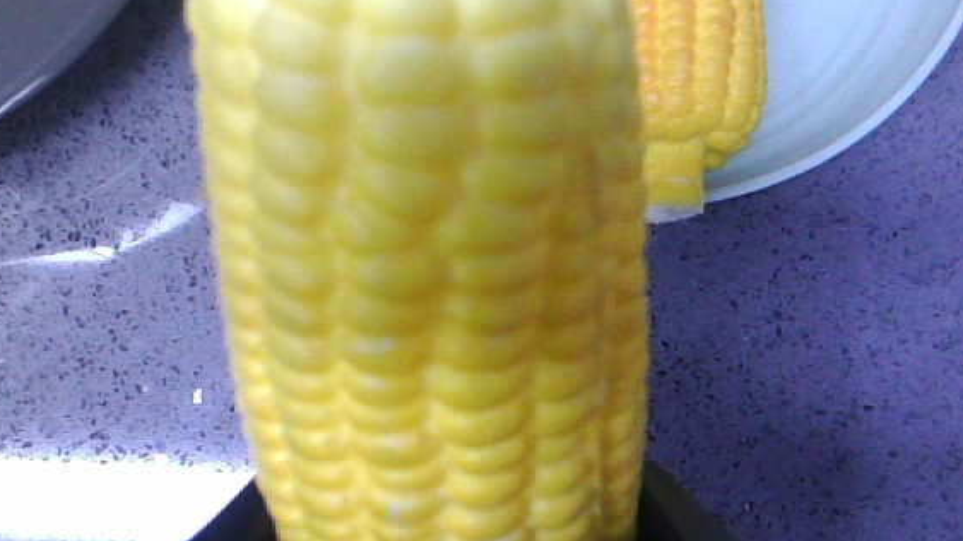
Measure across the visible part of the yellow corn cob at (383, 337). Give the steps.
Real size ≈ 4.2 cm
Endpoints: (231, 346), (646, 324)
Apparent size = √((646 - 231)² + (346 - 324)²) = 416 px
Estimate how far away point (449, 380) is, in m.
0.078
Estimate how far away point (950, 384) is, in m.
0.242
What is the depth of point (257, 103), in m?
0.068
